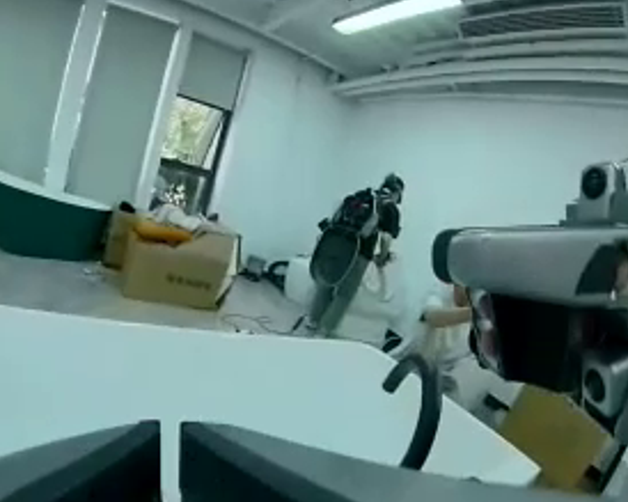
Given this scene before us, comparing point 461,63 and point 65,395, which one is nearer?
point 65,395

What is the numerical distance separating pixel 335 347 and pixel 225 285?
4.794 feet

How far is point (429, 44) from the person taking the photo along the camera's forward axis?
3083 mm

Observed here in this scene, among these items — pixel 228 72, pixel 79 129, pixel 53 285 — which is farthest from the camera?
pixel 228 72

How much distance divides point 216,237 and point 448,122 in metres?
2.603

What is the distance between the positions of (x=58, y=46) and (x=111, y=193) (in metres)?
1.470

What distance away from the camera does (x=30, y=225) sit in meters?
1.936

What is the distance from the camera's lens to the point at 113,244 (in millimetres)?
2389

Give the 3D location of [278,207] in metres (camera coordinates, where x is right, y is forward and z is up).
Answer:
(-0.392, 4.051, 0.503)

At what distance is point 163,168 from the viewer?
126.56 inches

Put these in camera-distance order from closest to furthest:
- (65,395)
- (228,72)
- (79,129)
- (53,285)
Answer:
(65,395)
(53,285)
(79,129)
(228,72)

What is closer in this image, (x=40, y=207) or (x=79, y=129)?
(x=40, y=207)

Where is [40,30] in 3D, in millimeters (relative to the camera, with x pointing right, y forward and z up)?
(-2139, 2059, 2025)

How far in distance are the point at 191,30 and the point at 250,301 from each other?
2677 millimetres

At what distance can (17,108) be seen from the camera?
2.093 meters

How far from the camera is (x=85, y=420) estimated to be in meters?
0.677

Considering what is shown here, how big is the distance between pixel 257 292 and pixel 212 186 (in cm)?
121.5

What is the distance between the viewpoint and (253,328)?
252.4 cm

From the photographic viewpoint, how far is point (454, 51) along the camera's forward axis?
2.964m

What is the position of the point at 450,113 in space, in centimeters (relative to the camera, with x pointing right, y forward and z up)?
(139.5, 351.6, 131.8)

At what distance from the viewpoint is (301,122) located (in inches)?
156.74

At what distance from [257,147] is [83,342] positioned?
331.8 centimetres

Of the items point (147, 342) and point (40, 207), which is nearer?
point (147, 342)
